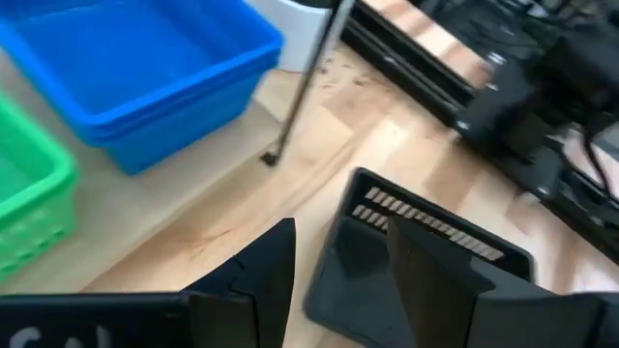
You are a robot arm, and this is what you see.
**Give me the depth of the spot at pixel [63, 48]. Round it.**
about 20 cm

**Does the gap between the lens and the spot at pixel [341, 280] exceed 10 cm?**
yes

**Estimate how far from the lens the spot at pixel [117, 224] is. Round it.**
about 18 cm

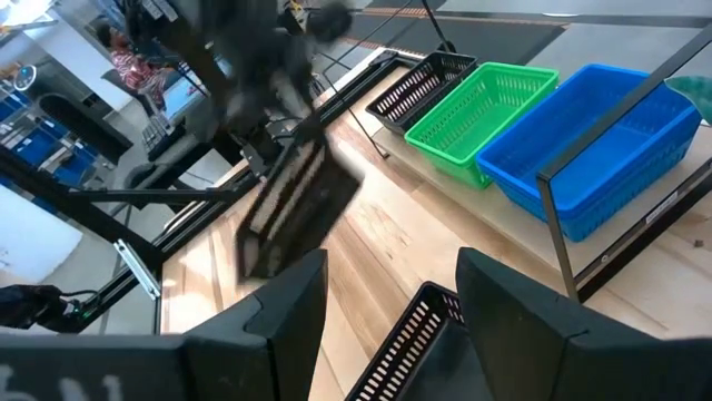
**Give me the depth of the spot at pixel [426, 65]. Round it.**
about 60 cm

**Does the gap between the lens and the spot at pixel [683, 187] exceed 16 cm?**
yes

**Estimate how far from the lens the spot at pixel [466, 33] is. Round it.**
about 296 cm

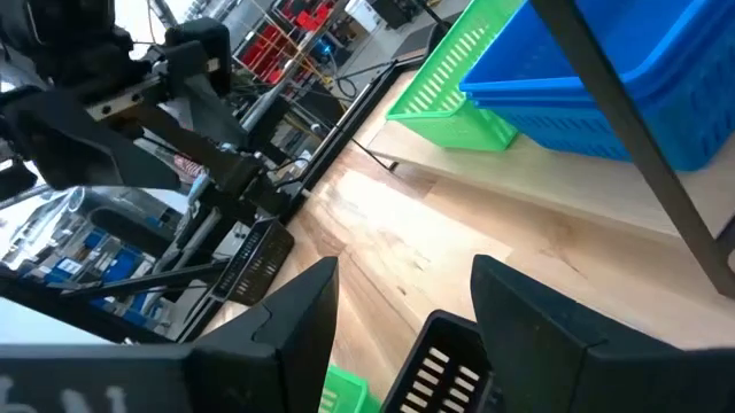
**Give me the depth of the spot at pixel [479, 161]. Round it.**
about 29 cm

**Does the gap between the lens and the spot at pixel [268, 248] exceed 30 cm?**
yes

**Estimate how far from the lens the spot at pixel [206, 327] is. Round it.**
about 77 cm

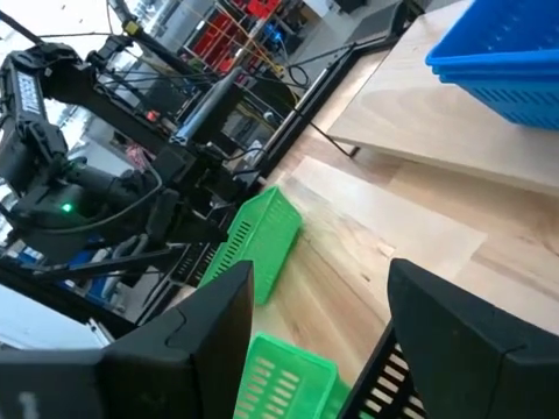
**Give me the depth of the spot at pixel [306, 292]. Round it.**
about 41 cm

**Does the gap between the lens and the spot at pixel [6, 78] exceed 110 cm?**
no

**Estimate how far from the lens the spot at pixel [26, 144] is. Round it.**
about 41 cm

